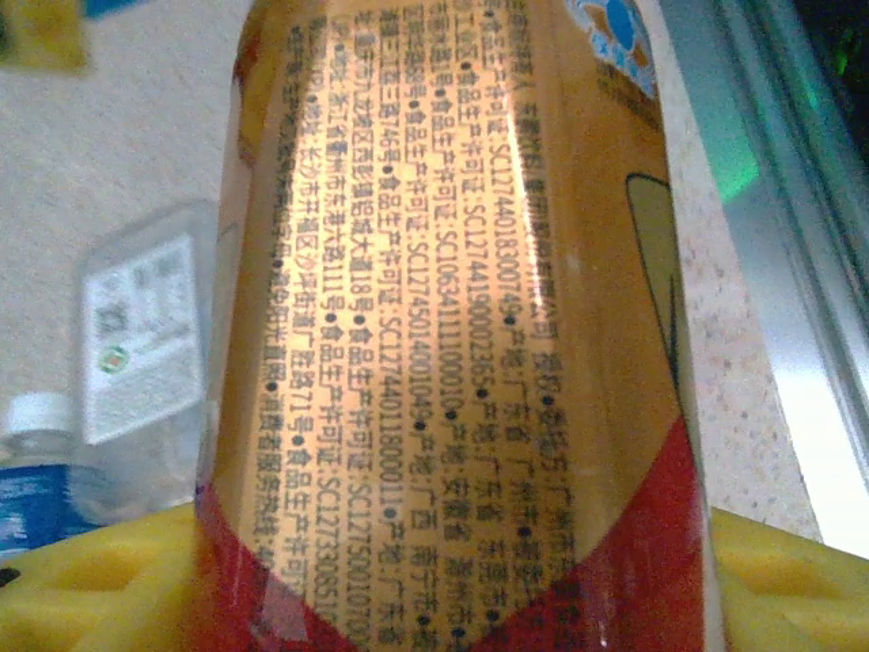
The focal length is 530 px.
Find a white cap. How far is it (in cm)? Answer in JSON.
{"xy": [41, 410], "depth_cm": 24.9}
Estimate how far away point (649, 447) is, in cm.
5.7
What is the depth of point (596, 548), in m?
0.053
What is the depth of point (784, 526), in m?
0.179
